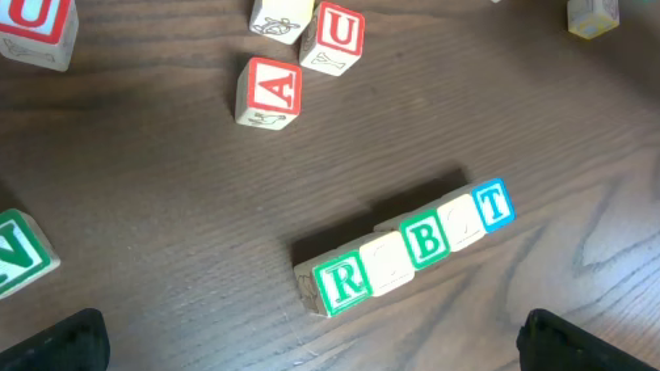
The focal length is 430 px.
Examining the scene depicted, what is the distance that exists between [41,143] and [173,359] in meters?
0.129

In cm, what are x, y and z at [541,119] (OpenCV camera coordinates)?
(17.8, -5.5, 36.7)

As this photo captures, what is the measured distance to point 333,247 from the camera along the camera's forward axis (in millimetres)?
266

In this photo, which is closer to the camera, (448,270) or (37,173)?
(37,173)

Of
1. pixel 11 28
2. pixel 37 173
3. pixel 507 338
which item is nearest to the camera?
pixel 11 28

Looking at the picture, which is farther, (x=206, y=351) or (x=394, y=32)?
(x=394, y=32)

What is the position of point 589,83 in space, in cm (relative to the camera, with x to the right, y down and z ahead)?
(24.1, -9.5, 40.4)

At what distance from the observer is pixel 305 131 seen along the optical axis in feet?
0.886

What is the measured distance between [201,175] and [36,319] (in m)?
0.106

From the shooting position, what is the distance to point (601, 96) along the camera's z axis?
0.409 meters

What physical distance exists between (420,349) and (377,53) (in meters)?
0.204

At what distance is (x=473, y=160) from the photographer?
327 mm

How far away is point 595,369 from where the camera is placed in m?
0.073

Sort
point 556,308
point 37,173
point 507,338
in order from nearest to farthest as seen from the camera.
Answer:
point 37,173, point 507,338, point 556,308

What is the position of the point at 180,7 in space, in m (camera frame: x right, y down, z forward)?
(-0.089, -0.106, 0.248)

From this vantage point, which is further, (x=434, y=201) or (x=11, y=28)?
(x=434, y=201)

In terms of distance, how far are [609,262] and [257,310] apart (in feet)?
1.018

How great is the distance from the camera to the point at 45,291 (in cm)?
19.7

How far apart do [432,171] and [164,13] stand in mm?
203

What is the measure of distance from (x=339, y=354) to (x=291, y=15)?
0.664ft

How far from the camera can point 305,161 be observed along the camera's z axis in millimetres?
267

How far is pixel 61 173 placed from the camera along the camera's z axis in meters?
0.208

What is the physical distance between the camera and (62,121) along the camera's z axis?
0.212 metres
